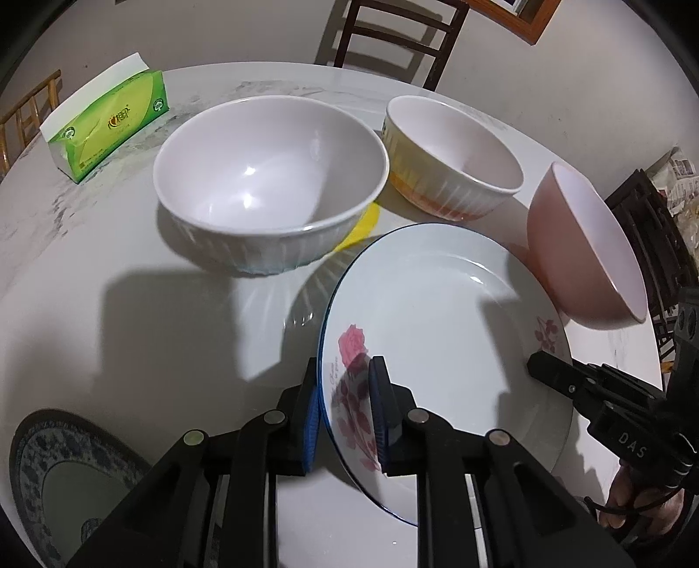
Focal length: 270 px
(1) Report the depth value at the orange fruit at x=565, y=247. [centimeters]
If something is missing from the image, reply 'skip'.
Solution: skip
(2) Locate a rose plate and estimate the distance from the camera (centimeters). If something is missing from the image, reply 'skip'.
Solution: x=437, y=331, 15.0cm
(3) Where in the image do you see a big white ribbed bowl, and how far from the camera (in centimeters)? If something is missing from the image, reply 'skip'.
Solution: x=270, y=184, 16.1cm
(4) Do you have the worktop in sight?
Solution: yes
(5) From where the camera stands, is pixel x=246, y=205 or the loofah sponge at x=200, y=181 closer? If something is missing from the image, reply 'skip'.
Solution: skip
